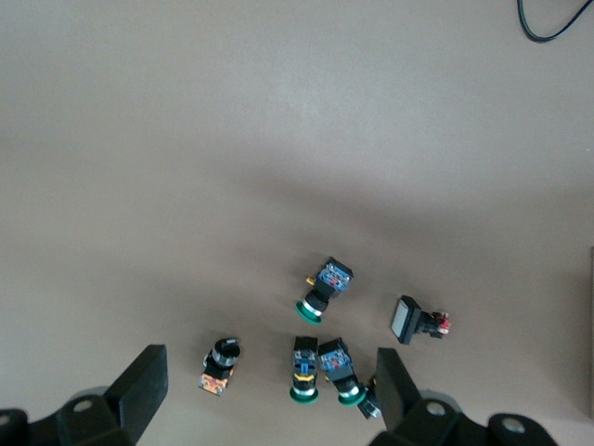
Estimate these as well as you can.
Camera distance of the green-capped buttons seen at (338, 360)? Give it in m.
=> Close to 0.448 m.
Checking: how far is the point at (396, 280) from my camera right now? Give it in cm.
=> I'd say 44.6 cm.
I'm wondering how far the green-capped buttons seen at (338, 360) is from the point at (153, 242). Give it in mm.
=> Straight line: 280 mm.
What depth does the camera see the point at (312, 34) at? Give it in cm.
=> Somewhere near 39.1 cm.
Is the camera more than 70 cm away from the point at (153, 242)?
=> No.
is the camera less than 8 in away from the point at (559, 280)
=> No.
